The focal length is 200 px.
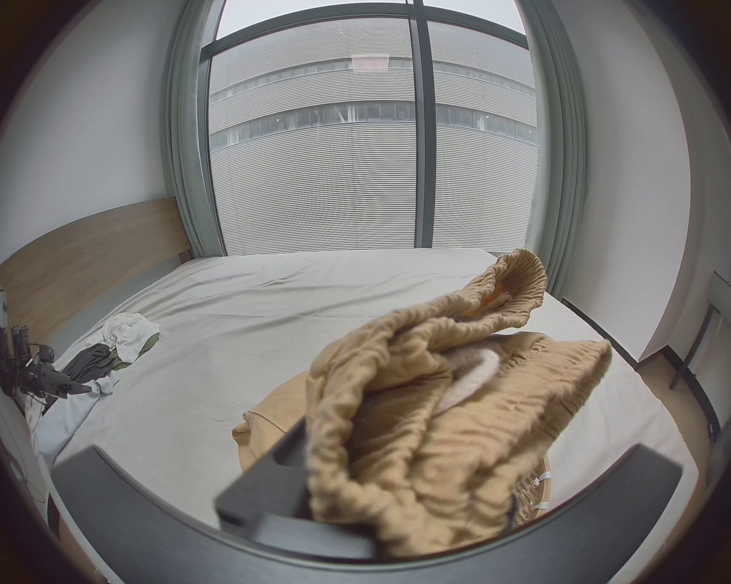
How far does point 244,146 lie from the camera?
955 mm

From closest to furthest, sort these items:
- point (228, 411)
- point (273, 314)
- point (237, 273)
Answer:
point (228, 411) → point (273, 314) → point (237, 273)

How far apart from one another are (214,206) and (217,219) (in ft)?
0.317

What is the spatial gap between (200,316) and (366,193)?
1035 mm

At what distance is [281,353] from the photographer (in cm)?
38.3

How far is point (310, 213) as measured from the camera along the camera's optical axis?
3.780 feet

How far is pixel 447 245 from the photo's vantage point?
1.110 metres

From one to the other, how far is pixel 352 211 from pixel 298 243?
1.342 feet

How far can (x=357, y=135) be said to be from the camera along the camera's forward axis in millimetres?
949

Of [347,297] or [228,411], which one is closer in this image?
[228,411]

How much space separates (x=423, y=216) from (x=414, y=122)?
577 mm

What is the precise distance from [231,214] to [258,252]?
33.2cm

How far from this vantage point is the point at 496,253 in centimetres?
110.4

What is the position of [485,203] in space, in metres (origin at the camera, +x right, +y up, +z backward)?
(0.703, 0.521, -0.978)

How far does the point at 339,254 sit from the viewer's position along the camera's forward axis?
100.6 cm

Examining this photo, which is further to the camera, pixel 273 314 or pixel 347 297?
pixel 347 297

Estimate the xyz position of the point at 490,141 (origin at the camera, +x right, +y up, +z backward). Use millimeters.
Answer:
(706, 851, -817)

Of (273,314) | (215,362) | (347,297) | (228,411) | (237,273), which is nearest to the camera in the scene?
(228,411)

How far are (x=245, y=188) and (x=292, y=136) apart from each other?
1.465ft

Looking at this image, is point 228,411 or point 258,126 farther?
point 258,126

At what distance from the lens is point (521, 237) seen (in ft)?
3.388

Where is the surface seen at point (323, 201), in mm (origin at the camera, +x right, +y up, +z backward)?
(-252, 555, -1120)

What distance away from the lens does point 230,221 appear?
1163 millimetres
